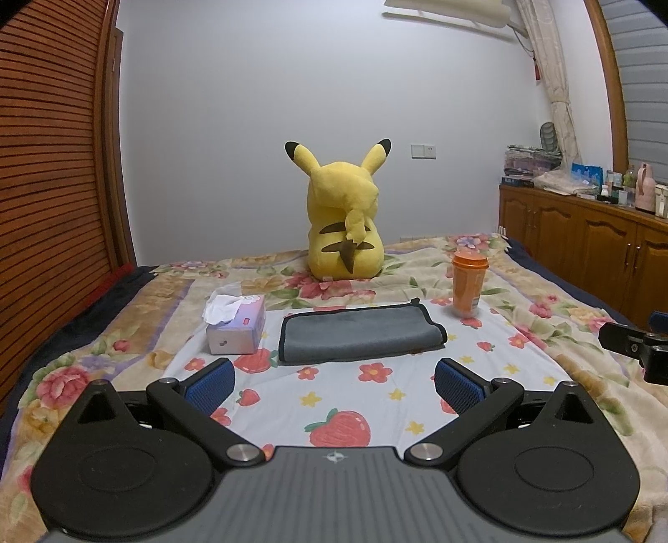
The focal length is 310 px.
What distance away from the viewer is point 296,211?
183.2 centimetres

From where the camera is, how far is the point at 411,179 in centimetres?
183.8

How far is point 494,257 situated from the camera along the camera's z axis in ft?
3.525

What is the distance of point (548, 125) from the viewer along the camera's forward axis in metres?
1.599

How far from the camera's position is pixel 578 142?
1.363 metres

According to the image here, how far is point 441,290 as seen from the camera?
0.811 meters

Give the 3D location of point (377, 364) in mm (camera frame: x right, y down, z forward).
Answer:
(65, 124, 499)

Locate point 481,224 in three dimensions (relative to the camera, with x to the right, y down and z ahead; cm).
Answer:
(100.9, -45.7, 198.7)

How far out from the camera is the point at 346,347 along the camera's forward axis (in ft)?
1.712

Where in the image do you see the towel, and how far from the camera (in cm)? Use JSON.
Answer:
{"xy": [359, 334], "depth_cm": 56.7}

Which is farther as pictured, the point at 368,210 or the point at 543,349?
the point at 368,210

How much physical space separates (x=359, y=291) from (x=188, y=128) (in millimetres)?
1560

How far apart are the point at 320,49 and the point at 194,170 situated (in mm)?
1079

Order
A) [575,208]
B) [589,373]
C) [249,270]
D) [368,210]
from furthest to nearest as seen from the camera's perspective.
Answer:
[575,208] > [249,270] > [368,210] > [589,373]

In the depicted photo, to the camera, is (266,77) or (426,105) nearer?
(266,77)

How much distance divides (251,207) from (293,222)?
0.275 metres

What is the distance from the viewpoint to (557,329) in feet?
1.885

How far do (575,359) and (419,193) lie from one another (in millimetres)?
1607
